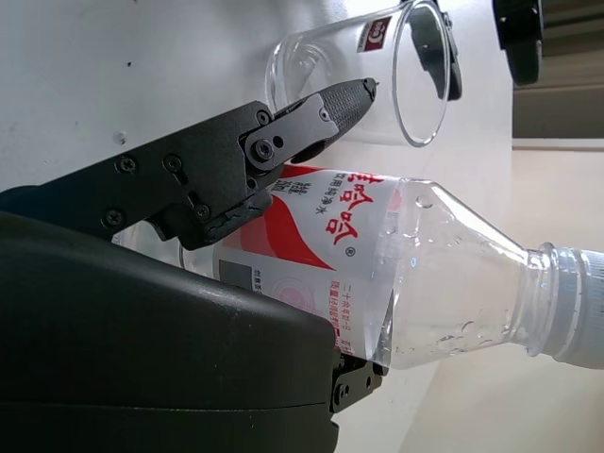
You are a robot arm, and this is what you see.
How far is it from the surface at <160, 432> over to the surface at <219, 358>? Use m.

0.014 m

quick check: the surface at <473, 183> or the surface at <25, 281> closer to cam?

The surface at <25, 281>

Determine whether the surface at <133, 345> or the surface at <276, 68> is closer to the camera.

The surface at <133, 345>

